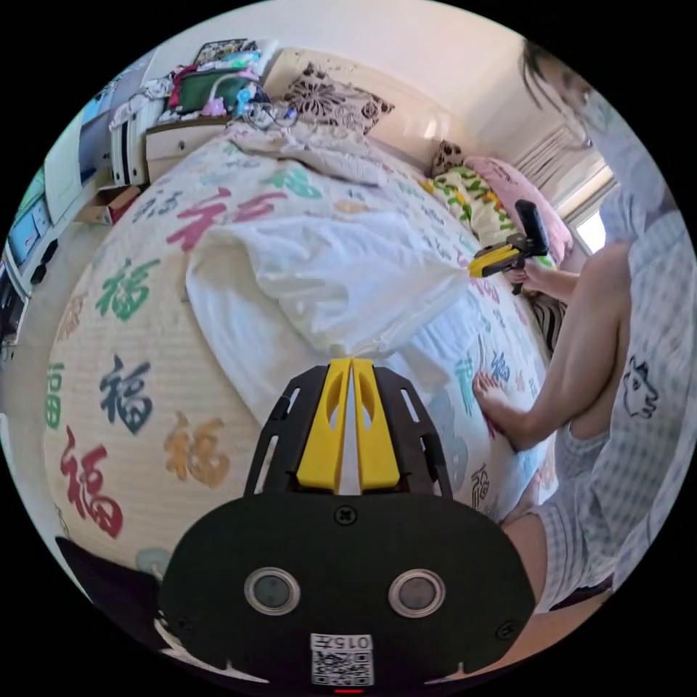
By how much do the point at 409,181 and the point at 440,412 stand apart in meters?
1.24

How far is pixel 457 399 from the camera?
35.8 cm

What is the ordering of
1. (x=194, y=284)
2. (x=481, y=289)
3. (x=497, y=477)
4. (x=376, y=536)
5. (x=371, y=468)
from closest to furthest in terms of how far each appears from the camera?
(x=376, y=536) < (x=371, y=468) < (x=194, y=284) < (x=497, y=477) < (x=481, y=289)

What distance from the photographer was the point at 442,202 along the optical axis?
3.042 feet

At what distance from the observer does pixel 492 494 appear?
327mm

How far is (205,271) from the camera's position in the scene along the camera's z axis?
0.24 m

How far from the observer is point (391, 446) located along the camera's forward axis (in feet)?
0.23

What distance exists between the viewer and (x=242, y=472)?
6.94 inches

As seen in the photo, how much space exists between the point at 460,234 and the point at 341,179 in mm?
607

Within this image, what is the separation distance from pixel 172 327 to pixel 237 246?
17.0 cm

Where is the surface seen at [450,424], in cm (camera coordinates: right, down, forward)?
(17.6, 12.4, 32.8)

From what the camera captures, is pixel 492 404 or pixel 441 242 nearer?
pixel 492 404

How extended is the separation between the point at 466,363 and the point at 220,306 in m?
0.47

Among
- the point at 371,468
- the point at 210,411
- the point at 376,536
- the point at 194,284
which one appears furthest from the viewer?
the point at 194,284

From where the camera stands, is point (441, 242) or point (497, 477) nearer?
point (497, 477)

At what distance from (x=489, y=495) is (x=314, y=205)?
79.3cm

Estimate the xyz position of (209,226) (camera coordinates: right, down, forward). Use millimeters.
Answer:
(-270, -243, 282)

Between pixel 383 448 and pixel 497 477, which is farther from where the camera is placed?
pixel 497 477

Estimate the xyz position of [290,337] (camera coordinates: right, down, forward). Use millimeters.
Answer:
(-82, -23, 264)

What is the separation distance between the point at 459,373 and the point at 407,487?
385 millimetres

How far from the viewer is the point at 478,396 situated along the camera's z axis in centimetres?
40.9

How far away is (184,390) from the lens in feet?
0.60

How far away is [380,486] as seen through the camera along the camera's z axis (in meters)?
0.06
